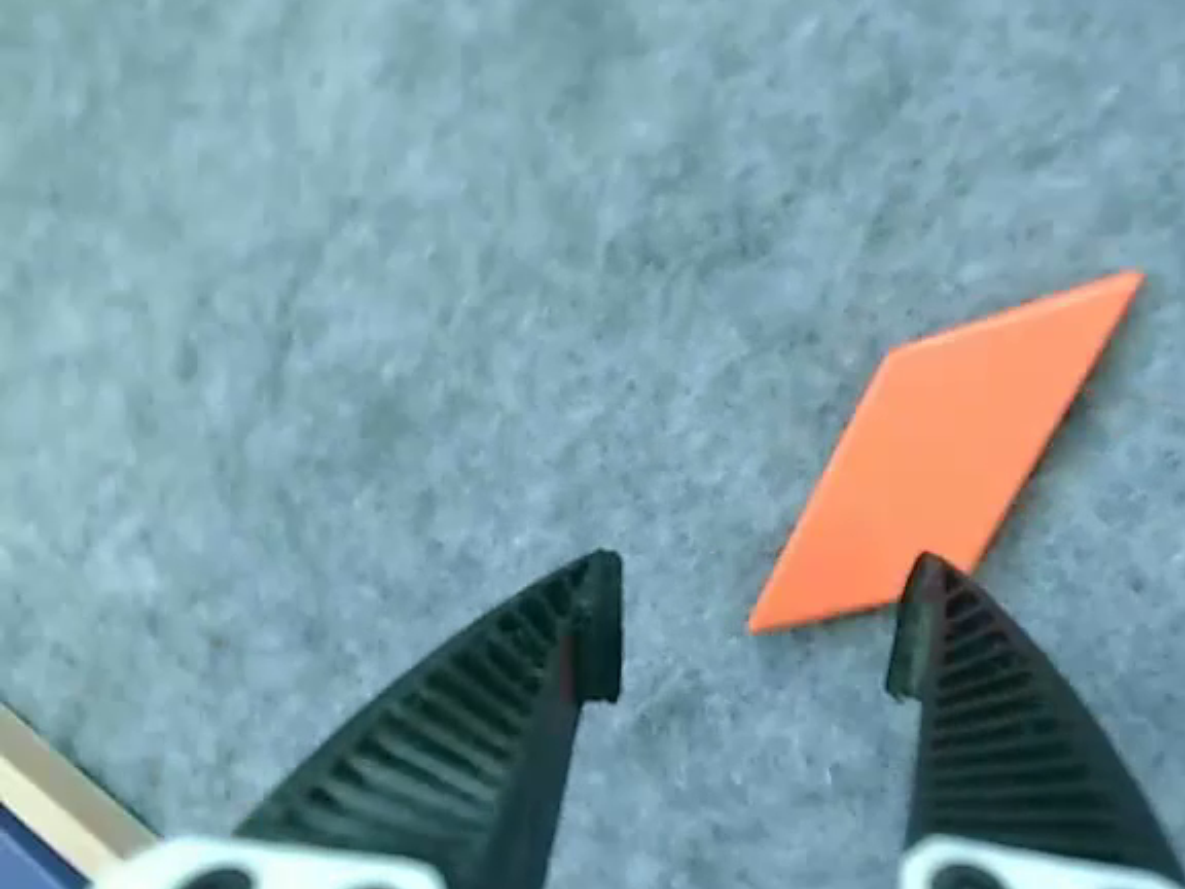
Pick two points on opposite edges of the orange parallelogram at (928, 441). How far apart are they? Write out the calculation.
Actual size ≈ 2.5 cm
Opposite edges: (861, 402), (1015, 493)
Size in the image = √((1015 − 861)² + (493 − 402)²) = 179 px
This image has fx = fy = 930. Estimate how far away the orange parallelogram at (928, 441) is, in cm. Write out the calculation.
Distance from the camera = focal length × actual size ÷ size in the image = 930 × 2.5 ÷ 179 = 13.0 cm
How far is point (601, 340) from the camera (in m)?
0.152
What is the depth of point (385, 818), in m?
0.081
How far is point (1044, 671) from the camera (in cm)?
10.0
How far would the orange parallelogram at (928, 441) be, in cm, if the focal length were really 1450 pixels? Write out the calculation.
Distance from the camera = focal length × actual size ÷ size in the image = 1450 × 2.5 ÷ 179 = 20.3 cm
